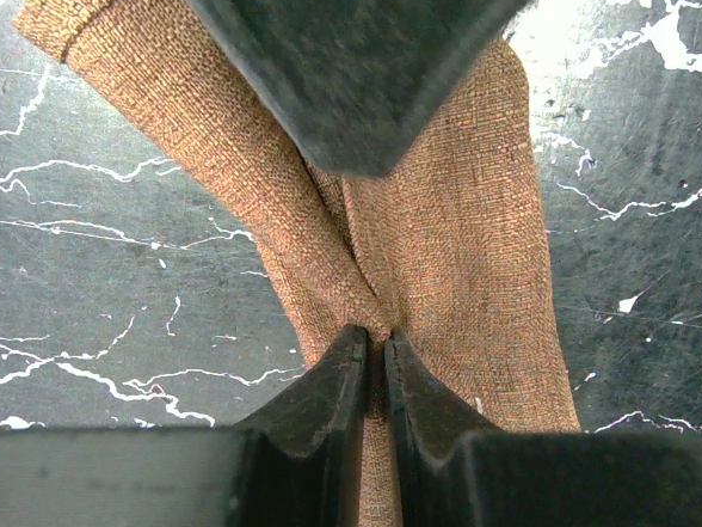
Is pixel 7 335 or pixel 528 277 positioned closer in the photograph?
pixel 528 277

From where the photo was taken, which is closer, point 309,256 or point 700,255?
point 309,256

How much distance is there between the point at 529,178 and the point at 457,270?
1.14 inches

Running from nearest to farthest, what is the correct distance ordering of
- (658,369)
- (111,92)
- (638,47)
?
(111,92) → (638,47) → (658,369)

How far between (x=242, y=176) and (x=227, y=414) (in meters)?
0.09

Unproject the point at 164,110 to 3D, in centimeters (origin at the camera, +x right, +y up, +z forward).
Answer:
(-3.8, 3.1, 10.8)

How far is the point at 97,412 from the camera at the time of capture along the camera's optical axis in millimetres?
170

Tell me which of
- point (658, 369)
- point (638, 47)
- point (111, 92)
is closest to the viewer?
point (111, 92)

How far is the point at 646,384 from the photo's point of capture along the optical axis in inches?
6.20

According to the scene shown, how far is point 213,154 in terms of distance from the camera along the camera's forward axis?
112mm

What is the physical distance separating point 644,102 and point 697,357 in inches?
3.21

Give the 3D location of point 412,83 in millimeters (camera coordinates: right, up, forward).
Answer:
(8, 22, 64)

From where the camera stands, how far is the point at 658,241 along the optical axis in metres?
0.14

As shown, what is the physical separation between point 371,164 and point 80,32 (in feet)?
0.22

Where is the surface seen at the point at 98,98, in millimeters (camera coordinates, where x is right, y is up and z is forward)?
(-67, 44, 141)

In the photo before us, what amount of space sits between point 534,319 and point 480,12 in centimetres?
9.4

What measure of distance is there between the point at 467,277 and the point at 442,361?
0.03 metres

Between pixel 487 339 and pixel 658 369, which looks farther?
pixel 658 369

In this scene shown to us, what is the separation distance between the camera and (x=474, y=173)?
4.88 inches

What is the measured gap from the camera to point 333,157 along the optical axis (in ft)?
0.24

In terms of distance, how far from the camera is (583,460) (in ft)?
0.10

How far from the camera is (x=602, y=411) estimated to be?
0.16 m

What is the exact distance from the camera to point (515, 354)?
13.5 cm
